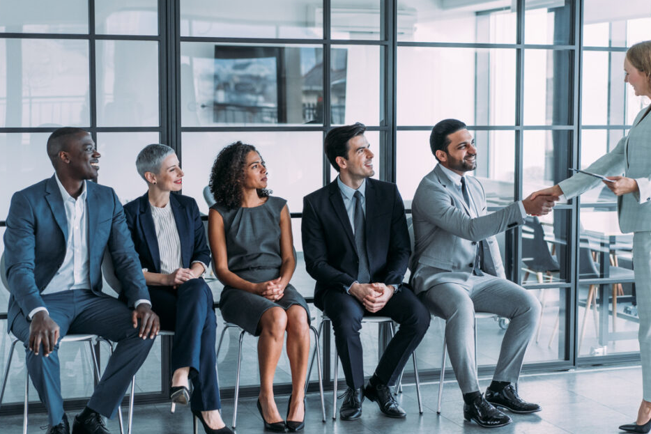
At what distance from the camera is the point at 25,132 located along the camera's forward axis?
13.9 ft

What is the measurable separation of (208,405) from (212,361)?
0.63 ft

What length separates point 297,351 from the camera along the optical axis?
13.4ft

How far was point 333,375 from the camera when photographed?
14.9 feet

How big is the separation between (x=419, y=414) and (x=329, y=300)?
713mm

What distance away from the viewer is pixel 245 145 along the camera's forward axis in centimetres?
435

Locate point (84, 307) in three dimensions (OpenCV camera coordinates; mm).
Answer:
(-1058, 398, 3956)

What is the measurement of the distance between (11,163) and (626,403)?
3.22m

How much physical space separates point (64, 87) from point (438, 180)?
73.1 inches

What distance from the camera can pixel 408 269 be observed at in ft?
16.0

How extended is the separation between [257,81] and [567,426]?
2.24m

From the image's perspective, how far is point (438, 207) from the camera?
169 inches

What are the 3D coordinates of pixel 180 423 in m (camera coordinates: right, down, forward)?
(-0.68, 0.96, 4.20)

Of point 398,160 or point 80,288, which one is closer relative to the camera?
point 80,288

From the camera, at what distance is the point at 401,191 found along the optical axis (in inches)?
189

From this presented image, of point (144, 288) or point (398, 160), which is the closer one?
point (144, 288)

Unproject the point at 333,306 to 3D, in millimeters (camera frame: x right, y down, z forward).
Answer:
(38, 416, 4166)

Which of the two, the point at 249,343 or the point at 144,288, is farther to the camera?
the point at 249,343

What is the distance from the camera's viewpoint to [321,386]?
427 centimetres

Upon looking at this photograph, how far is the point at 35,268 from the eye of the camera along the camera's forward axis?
3.93 meters

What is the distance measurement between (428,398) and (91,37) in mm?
2450
